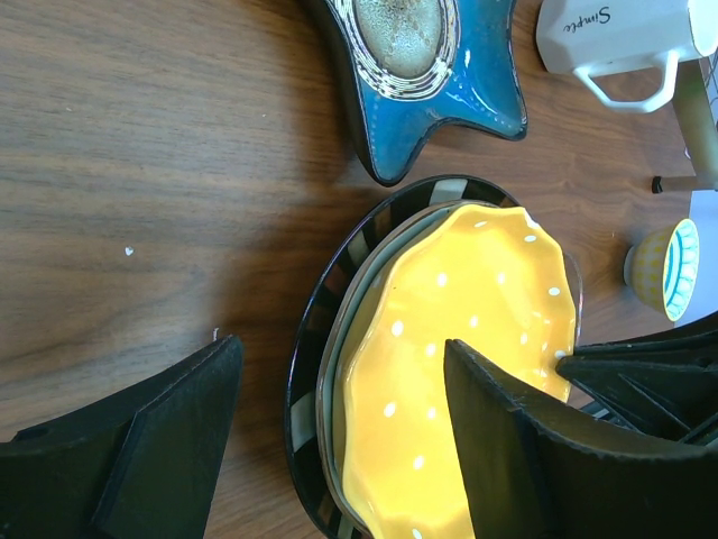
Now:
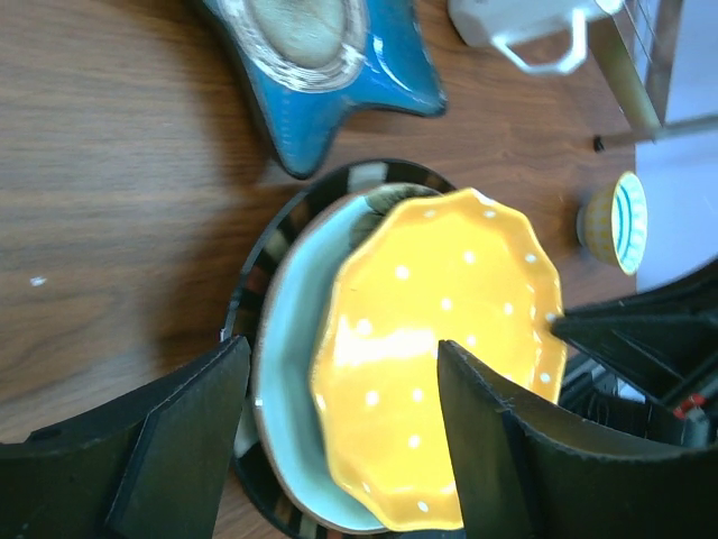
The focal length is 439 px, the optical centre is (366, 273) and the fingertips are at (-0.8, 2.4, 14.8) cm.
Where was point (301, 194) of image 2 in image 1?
[386, 202]
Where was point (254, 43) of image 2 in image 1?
[356, 46]
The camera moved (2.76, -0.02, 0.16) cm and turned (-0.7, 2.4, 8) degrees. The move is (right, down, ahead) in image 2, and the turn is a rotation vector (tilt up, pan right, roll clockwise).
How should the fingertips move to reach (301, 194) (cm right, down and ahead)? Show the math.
Same point in image 1: (386, 202)
Lens distortion: small
With the camera's turn undone = (386, 202) rotated by (0.7, -2.4, -8) degrees = (357, 196)
Shift in x = 357 − 301 = 56 px
Pixels from centre = 357 − 366 = -9 px
Depth = (focal length × move right − pixels from centre × move ahead) / shift = (439 × 2.76 − (-9) × 0.16) / 56 = (1211.64 − (-1.44)) / 56 = 1213.08 / 56 = 21.7 cm
Right of the camera = (x − centre x) × depth / focal length = (301 − 366) × 21.7 / 439 = -3.2 cm
Down from the camera = (y − centre y) × depth / focal length = (194 − 273) × 21.7 / 439 = -3.9 cm
From the fingertips = (right, down, depth) − fingertips = (-3.2, -3.9, 21.7) − (-0.8, 2.4, 14.8) = (-2.4, -6.3, 6.9) cm
Between the fingers? no
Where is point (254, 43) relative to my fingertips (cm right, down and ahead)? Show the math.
Same point in image 1: (356, 46)
Lens distortion: small
With the camera's turn undone = (356, 46) rotated by (0.7, -2.4, -8) degrees = (305, 43)
Shift in x = 305 − 254 = 51 px
Pixels from centre = 305 − 366 = -61 px
Depth = (focal length × move right − pixels from centre × move ahead) / shift = (439 × 2.76 − (-61) × 0.16) / 51 = (1211.64 − (-9.76)) / 51 = 1221.4 / 51 = 23.9 cm
Right of the camera ≈ -6.2 cm
Down from the camera ≈ -12.7 cm
From the fingertips = (right, down, depth) − fingertips = (-6.2, -12.7, 23.9) − (-0.8, 2.4, 14.8) = (-5.4, -15.1, 9.1) cm
Between the fingers? no
